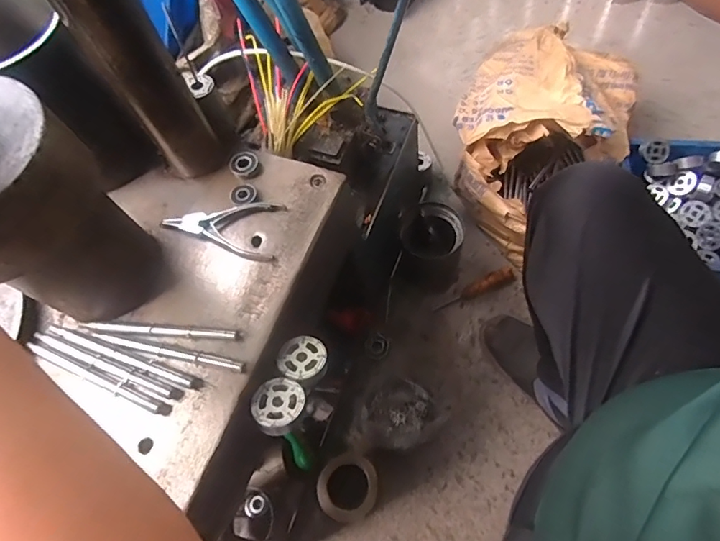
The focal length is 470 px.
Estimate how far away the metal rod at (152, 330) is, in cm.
48.0
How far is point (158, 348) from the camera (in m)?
0.467
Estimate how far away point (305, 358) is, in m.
0.512
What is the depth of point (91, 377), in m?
0.454
